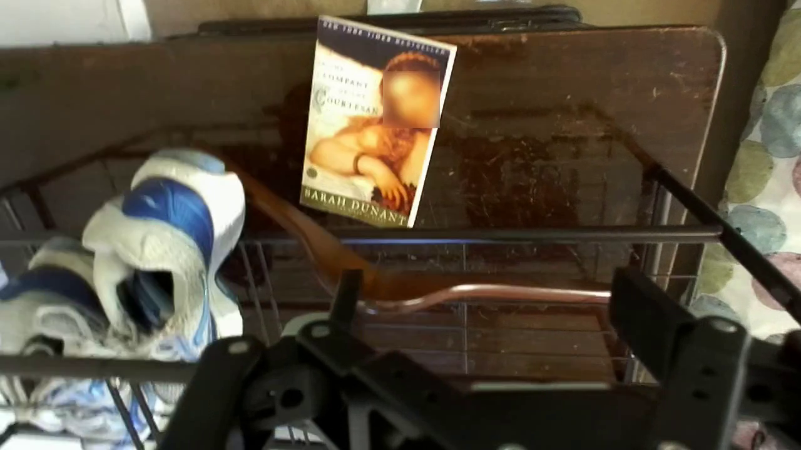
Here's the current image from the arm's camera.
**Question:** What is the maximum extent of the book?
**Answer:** About 21.6 centimetres.

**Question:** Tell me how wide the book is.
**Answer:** About 14.1 centimetres.

